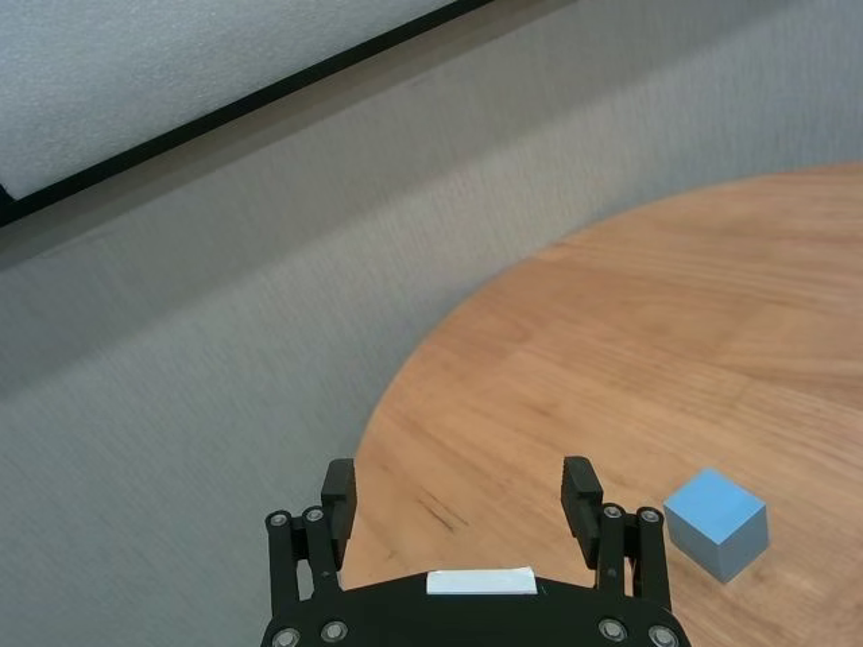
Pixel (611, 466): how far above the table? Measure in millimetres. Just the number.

0

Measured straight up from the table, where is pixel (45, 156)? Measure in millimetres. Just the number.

269

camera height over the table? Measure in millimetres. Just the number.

255

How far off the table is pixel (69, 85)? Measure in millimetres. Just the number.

301

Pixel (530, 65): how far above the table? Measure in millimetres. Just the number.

175

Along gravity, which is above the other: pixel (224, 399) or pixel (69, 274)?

pixel (69, 274)

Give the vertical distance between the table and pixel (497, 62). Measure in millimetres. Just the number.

190

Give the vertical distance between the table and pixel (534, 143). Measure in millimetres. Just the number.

107

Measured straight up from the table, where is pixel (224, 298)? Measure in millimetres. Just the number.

112

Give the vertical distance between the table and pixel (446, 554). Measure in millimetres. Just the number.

0

